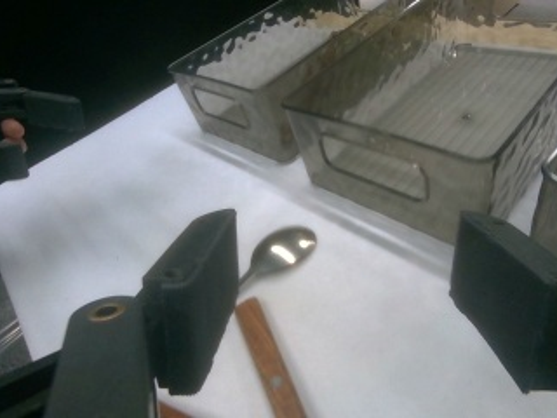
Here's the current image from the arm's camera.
Prompt: For this photo, is the wooden handle at column 268, row 366 or the spoon bowl at column 282, row 249 closer to the camera? Format: JSON
Response: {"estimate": "wooden handle"}

Prompt: Is the point at column 129, row 26 more than 30 centimeters from where the picture was taken? Format: JSON
Response: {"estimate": true}

Prompt: Give me the range from the camera to the point at column 80, row 72. Give it in centimetres. Format: JSON
Response: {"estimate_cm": 79.9}

Prompt: How far into the scene is the point at column 239, row 77, counting from the camera? Give it in centimetres. Format: JSON
Response: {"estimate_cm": 45.5}

Prompt: What is the distance between the camera and the point at column 354, row 209? Give it in centimetres. Format: JSON
Response: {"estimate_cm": 28.4}

